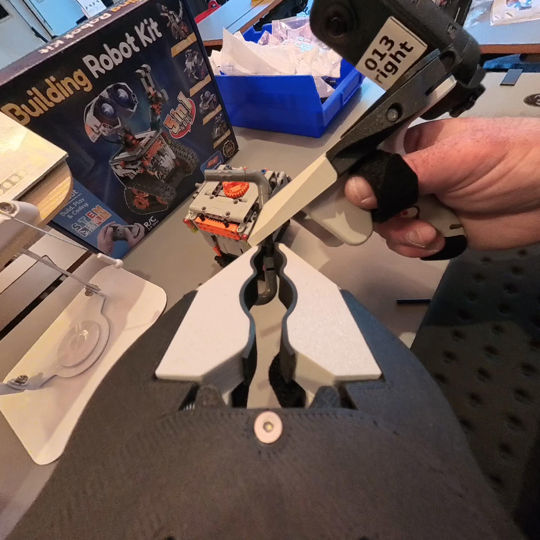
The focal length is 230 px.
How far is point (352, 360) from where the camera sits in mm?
67

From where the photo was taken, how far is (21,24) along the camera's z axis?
408.8 cm

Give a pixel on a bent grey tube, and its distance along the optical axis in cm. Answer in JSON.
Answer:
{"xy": [233, 175], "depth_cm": 13.9}

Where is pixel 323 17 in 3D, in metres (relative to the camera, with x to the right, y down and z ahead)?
(0.035, -0.169, 0.151)

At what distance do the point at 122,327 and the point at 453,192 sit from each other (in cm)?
38.0

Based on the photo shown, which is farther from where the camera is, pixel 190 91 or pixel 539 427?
pixel 190 91

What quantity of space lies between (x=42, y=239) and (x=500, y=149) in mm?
701

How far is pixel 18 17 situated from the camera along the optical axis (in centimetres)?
404.1

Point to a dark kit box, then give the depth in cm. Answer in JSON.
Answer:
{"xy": [117, 117], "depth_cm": 29.1}

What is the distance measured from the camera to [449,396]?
18.2 centimetres

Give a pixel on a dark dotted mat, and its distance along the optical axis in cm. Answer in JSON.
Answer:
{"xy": [482, 350], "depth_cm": 19.1}

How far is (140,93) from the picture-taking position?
297mm

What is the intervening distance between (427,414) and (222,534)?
0.163 ft

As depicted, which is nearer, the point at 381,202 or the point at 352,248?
the point at 381,202

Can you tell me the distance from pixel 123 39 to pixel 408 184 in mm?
357

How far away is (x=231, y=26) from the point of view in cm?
178.1

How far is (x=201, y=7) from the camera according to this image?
2373mm

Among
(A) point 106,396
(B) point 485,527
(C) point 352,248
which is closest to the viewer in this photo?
(B) point 485,527

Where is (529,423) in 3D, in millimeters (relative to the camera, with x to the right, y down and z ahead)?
(187, 110, 163)

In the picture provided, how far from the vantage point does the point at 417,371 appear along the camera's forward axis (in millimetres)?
64
